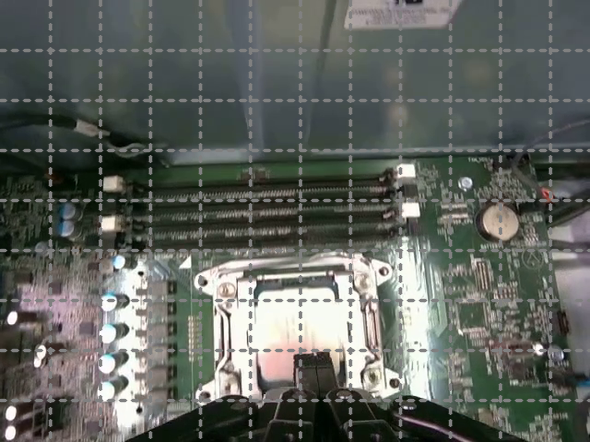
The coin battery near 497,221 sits 20 cm from the camera.
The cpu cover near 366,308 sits 18 cm from the camera.
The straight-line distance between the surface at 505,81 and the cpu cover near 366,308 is 12 cm.
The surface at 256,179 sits 20 cm from the camera.
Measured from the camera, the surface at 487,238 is 20 cm away.
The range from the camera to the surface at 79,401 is 17 cm.
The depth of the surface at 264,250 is 19 cm.
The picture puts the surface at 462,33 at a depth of 11 cm.
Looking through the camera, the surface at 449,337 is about 19 cm away.
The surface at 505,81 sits 14 cm from the camera.
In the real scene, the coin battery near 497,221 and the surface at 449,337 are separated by 7 cm, point to point.
